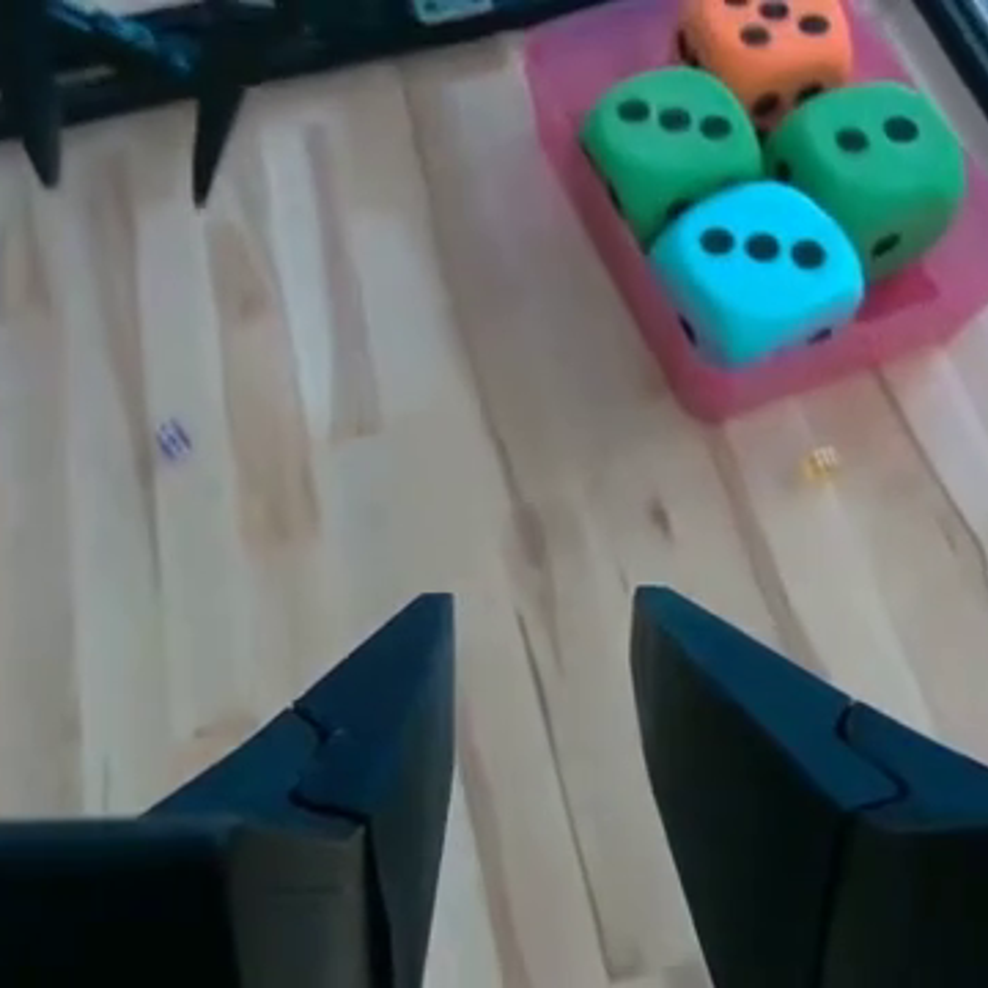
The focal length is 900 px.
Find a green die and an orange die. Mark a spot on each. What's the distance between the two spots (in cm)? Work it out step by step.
Green die: at (865, 166), depth ≈ 44.2 cm
Orange die: at (764, 42), depth ≈ 48.1 cm
Offset in the image plane ≈ 8.9 cm
Depth offset = 48.1 − 44.2 = 3.9 cm
Straight-line distance = √(offset in the image plane² + depth offset²) = √(8.9² + 3.9²) = 9.7 cm
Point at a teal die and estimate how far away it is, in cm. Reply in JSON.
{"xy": [761, 267], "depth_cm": 42.3}
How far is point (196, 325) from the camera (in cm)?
52.9
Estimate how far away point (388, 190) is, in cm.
56.1
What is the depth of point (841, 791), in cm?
6.1
